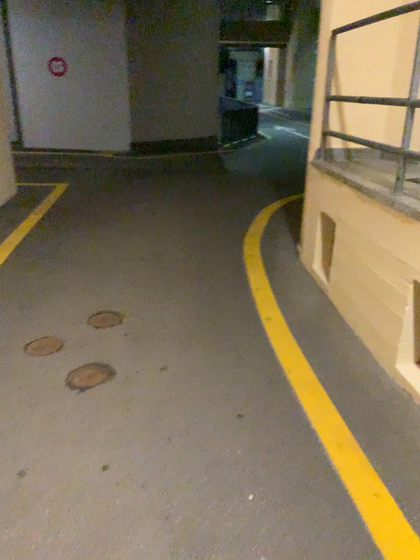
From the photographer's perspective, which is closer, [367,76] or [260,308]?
[260,308]

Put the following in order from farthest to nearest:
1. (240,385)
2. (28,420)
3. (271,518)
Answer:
(240,385)
(28,420)
(271,518)

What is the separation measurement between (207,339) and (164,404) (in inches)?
27.1

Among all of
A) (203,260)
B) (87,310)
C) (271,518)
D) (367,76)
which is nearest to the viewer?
(271,518)

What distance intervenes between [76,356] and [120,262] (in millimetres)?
1548

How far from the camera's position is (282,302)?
340 cm

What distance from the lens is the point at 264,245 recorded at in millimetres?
4566

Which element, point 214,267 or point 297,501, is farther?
point 214,267

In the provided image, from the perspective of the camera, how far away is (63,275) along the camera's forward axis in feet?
12.6

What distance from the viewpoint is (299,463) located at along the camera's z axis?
6.33ft

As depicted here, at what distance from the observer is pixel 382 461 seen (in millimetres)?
1938

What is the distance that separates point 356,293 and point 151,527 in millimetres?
1924

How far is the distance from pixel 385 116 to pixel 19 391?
306 centimetres

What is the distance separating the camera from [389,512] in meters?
1.71

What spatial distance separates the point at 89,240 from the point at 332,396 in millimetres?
3087

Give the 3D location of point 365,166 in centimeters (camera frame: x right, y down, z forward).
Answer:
(111, -76, 330)

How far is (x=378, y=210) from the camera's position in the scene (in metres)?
2.63

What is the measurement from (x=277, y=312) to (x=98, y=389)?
1.38m

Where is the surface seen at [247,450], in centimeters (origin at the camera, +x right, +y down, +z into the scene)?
(16, 76, 200)

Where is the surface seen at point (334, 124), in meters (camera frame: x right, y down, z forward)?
(1.02, -1.22, 3.79)

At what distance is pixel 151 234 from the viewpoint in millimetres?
4859

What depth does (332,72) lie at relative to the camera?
3.55 m
